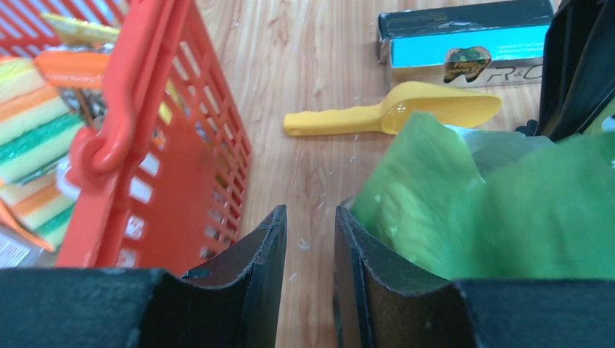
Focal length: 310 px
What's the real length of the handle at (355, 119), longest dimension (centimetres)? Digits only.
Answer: 11.0
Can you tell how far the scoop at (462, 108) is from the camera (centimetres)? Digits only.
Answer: 31.9
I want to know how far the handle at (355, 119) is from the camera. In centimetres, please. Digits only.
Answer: 34.2
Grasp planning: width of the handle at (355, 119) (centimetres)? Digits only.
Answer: 2.7
